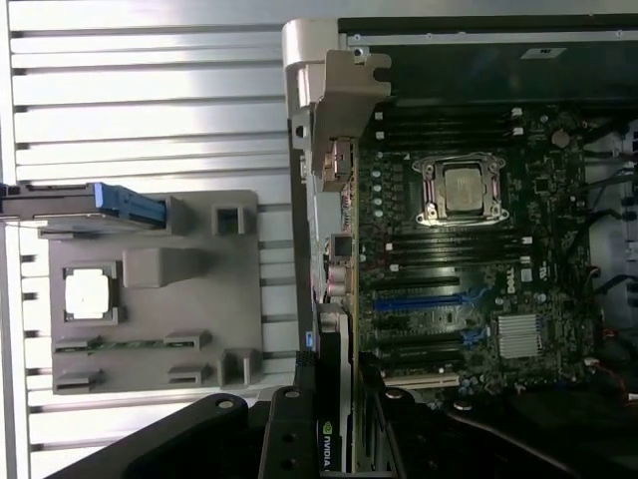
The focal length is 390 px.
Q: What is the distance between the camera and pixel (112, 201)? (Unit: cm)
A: 27 cm.
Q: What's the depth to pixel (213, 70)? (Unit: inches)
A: 17 in.
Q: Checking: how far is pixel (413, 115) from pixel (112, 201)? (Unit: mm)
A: 303 mm.
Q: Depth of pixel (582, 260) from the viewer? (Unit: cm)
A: 43 cm.
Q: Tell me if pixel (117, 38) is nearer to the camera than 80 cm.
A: Yes.
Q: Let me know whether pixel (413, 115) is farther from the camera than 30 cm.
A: Yes.
